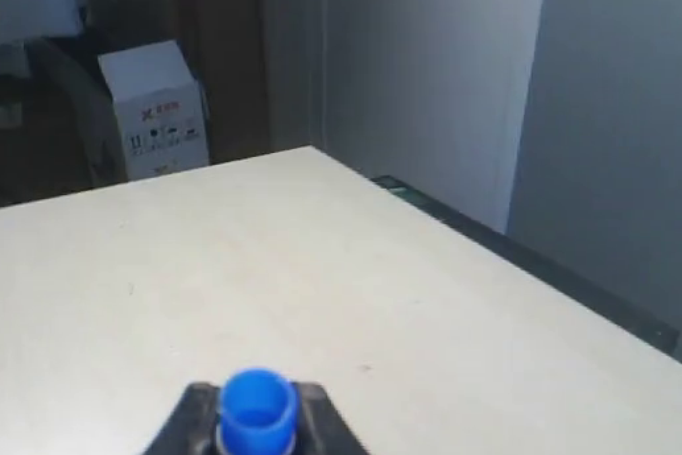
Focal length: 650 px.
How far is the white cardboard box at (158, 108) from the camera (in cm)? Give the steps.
Real size ≈ 21.8 cm
Edges: (115, 119), (204, 98)
Size in the image = √((204 - 115)² + (119 - 98)²) = 91 px
Distance = focal length × real size / size in the image = 650 × 21.8 / 91 = 155.7 cm
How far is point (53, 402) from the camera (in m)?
0.43
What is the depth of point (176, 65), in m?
1.52
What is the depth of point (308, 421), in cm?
9.9
